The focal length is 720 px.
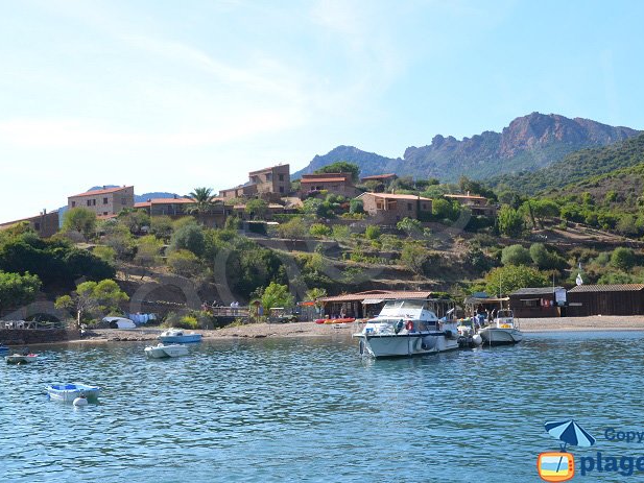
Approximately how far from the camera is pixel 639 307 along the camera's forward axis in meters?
77.2

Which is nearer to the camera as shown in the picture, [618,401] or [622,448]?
[622,448]

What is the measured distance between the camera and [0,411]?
3168cm

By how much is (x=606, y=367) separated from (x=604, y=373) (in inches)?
103

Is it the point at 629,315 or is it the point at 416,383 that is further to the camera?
the point at 629,315

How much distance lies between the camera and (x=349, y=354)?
51673mm

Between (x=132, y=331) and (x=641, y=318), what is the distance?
51.7 m

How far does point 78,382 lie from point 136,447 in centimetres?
1792

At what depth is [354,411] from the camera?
28.5 meters

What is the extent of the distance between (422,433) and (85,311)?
60.6m

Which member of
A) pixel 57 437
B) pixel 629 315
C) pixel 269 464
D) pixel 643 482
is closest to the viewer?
pixel 643 482

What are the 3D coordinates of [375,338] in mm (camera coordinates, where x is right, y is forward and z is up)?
(3460, 46473, -6310)

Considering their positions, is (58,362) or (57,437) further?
(58,362)

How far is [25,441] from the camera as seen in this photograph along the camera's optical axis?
2518cm

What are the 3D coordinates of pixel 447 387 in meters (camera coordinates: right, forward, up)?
(5.98, 34.14, -6.98)

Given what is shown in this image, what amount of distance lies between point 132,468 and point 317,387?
1535cm

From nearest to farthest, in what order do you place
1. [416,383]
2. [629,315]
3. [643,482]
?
[643,482] < [416,383] < [629,315]

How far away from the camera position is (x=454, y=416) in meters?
26.4

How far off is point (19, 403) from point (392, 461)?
21.2 m

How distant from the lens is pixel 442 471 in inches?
755

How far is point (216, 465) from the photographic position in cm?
2063

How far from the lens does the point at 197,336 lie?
6653 centimetres

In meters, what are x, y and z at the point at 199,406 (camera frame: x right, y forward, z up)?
(-5.30, 31.09, -7.16)
